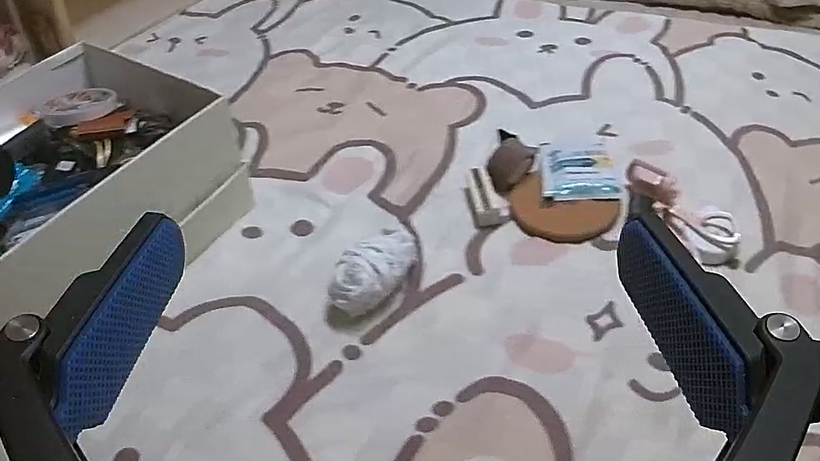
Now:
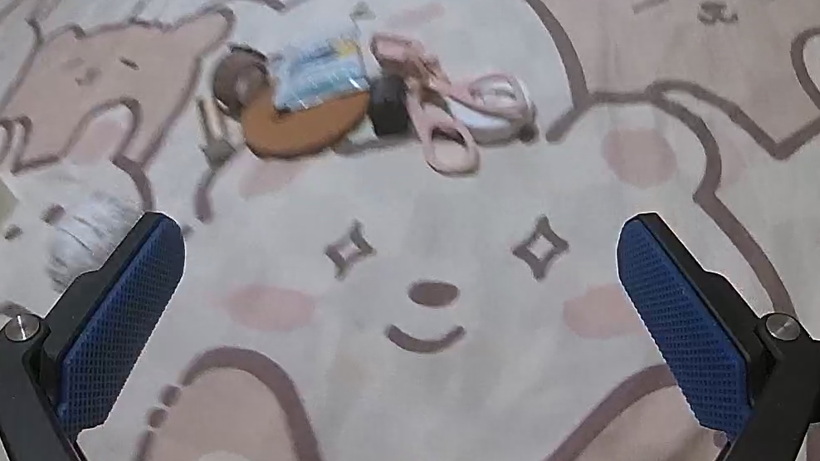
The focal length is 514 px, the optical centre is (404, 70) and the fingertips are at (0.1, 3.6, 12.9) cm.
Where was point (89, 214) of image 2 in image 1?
[384, 246]
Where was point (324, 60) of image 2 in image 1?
[583, 165]
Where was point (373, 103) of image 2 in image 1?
[623, 212]
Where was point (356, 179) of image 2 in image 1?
[609, 268]
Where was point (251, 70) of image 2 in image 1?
[526, 159]
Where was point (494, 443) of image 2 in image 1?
out of view
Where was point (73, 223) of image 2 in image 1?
[367, 249]
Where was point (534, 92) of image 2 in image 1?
[740, 232]
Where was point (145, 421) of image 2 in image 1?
[415, 427]
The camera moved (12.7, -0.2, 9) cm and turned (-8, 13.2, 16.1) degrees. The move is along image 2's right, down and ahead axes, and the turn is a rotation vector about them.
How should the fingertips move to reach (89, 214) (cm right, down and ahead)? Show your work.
In image 1: (384, 246)
Lens distortion: too large to triangulate
Depth by eye ≈ 26.4 cm
Right of the camera ≈ -19.4 cm
Down from the camera ≈ 8.9 cm
Offset = (right, down, depth) − fingertips = (-19.4, 8.9, 26.4) − (0.1, 3.6, 12.9) = (-19.5, 5.3, 13.5) cm
Between the fingers? no
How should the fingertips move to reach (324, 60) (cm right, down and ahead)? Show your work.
In image 1: (583, 165)
Lens distortion: too large to triangulate
Depth by eye ≈ 37.8 cm
Right of the camera = (x − centre x) × depth ÷ focal length = (324 − 404) × 37.8 ÷ 514 = -5.9 cm
Down from the camera = (y − centre y) × depth ÷ focal length = (60 − 70) × 37.8 ÷ 514 = -0.7 cm
Offset = (right, down, depth) − fingertips = (-5.9, -0.7, 37.8) − (0.1, 3.6, 12.9) = (-6.0, -4.3, 24.9) cm
Between the fingers? no
